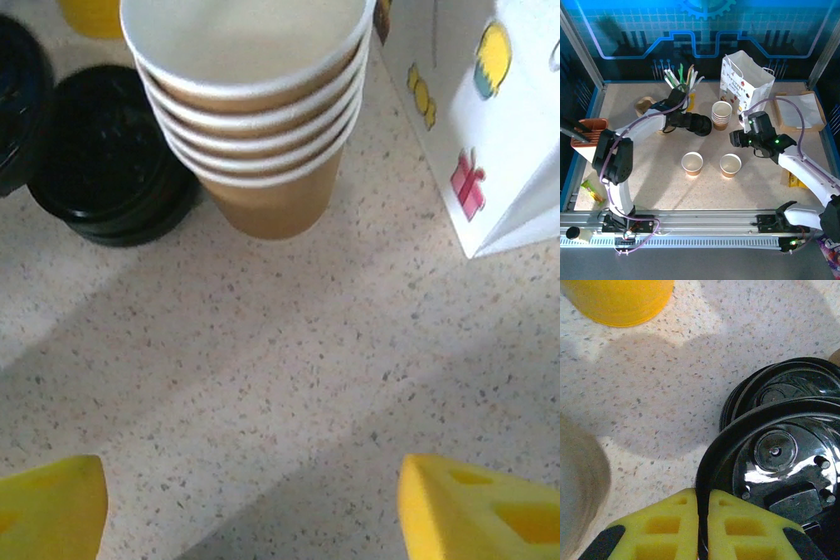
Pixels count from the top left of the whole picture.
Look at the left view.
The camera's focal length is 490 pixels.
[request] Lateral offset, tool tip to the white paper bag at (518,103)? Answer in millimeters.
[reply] right by 106 millimeters
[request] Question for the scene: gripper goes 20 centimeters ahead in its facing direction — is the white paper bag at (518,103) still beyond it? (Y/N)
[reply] N
